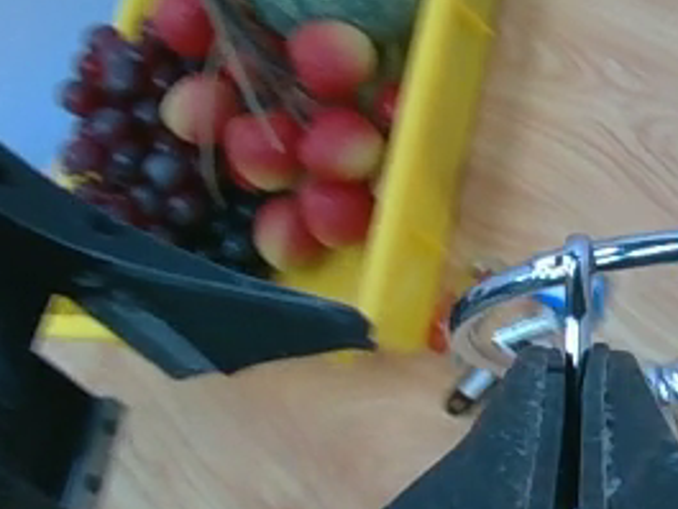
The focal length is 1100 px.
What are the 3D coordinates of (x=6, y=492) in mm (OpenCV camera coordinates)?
(-86, 63, 318)

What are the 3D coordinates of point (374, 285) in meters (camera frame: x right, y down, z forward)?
(0.018, 0.014, 0.496)

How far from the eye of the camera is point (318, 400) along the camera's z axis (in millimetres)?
576

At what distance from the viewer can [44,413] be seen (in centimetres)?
34.6

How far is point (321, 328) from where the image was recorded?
0.339m

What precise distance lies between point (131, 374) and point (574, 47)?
315mm

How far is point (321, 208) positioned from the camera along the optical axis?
0.557m

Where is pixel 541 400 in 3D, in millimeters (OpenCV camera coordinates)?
(22, 16, 117)

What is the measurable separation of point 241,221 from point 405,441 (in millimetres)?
153

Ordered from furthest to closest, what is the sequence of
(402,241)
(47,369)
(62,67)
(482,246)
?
(62,67) > (482,246) > (402,241) > (47,369)

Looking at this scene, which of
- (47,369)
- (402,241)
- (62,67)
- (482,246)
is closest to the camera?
(47,369)

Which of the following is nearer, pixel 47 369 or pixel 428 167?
pixel 47 369

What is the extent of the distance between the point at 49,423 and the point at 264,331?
67 millimetres

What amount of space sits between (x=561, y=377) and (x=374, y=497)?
419 mm

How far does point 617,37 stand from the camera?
539 millimetres

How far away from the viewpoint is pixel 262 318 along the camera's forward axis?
34.1cm

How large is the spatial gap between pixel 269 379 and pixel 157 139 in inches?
5.42

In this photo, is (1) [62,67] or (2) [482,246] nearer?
(2) [482,246]

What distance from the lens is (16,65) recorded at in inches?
31.69

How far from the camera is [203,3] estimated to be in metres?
0.565

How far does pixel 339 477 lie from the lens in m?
0.550

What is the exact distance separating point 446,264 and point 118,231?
0.786 ft
